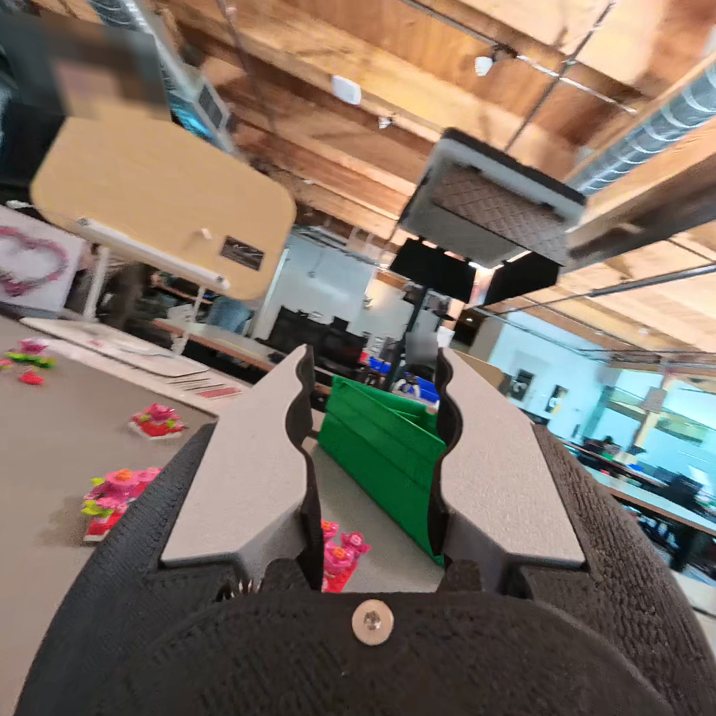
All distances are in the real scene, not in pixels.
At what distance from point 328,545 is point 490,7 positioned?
3036mm

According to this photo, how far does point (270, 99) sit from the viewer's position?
4627 mm

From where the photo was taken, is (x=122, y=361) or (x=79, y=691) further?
(x=122, y=361)

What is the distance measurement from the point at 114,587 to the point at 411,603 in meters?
0.049

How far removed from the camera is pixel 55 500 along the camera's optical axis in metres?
0.217

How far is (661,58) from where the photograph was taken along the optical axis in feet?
6.792

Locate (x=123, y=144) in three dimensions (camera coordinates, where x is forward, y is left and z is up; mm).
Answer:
(590, 362, 328)

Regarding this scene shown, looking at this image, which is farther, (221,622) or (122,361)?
(122,361)

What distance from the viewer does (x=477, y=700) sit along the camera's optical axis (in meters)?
0.039

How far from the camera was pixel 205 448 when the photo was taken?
8.7 centimetres

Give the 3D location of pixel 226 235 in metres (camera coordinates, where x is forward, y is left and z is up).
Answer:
(0.637, 0.226, 0.208)

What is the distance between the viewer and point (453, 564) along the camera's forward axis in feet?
0.189

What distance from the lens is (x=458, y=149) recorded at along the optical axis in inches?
16.39

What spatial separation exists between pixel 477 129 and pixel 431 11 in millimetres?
951

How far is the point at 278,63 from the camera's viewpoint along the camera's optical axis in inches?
142.41

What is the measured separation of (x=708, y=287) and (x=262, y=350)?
18.731 ft

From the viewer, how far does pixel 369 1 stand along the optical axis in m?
2.949

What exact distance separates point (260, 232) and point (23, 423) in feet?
1.556

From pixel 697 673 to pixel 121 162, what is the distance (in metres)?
0.762

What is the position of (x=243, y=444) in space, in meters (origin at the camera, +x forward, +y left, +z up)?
(0.087, 0.028, -0.022)
